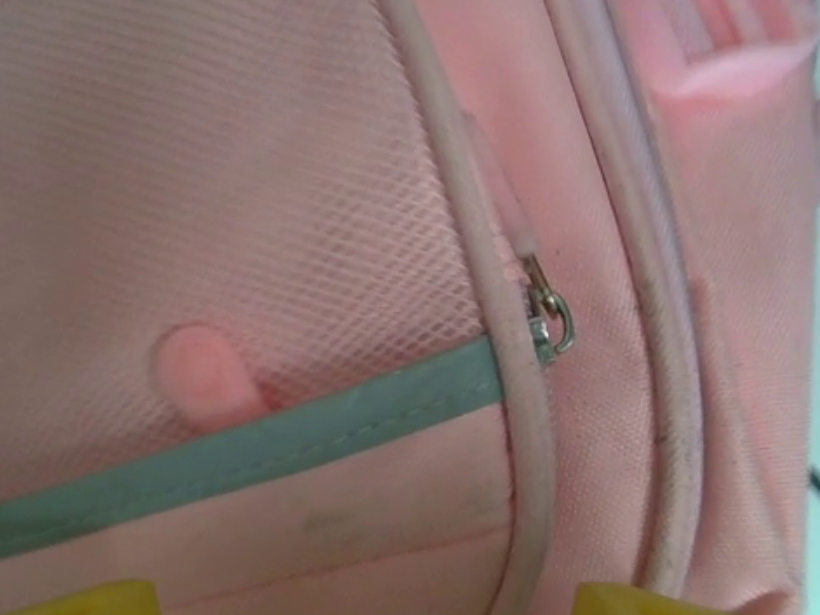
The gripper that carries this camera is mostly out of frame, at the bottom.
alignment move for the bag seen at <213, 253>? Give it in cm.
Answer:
2.4 to the left, 4.0 up
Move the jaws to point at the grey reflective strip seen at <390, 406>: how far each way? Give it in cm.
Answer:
0.4 to the right, 2.3 up
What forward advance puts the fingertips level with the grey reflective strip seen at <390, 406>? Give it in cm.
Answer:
1.6
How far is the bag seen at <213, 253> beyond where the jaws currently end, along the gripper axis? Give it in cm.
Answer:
3.4
